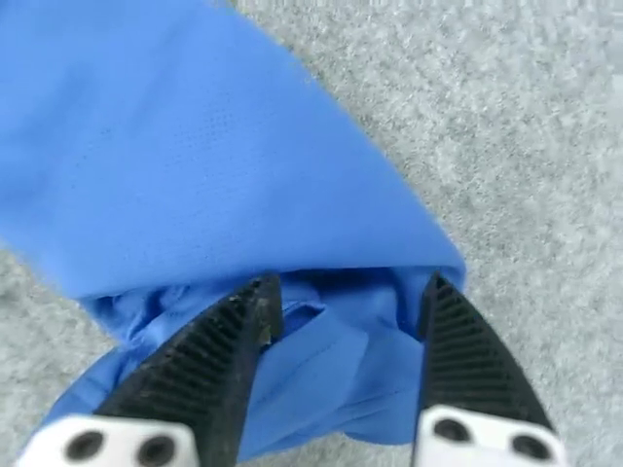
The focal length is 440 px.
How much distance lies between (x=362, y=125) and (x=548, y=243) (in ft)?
0.381

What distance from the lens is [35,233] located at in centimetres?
13.3

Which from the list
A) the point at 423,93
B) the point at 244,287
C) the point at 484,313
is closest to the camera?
the point at 244,287

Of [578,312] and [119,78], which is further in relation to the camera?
[578,312]

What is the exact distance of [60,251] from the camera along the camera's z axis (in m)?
0.133

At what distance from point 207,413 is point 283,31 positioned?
5.42 inches

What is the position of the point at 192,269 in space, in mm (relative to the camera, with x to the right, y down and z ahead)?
(-35, 13, 136)

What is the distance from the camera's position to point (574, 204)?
0.719 ft

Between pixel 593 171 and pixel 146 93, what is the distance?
20.6cm

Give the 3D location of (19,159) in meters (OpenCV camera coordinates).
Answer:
(-0.084, -0.020, 0.131)

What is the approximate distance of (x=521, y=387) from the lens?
0.284ft

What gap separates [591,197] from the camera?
0.723 feet

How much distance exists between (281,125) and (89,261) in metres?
0.071

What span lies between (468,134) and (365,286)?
3.46 inches

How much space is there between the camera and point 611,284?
239 mm

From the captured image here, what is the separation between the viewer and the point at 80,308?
171 mm

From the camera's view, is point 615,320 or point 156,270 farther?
point 615,320

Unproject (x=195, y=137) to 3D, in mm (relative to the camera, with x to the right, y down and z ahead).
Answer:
(-33, -27, 133)

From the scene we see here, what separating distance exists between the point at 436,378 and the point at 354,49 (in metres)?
0.133

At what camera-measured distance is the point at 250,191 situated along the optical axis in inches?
5.35

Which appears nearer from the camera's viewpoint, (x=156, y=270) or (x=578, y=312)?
(x=156, y=270)

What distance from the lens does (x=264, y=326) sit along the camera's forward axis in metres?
0.125

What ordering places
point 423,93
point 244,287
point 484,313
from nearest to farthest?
point 244,287
point 423,93
point 484,313
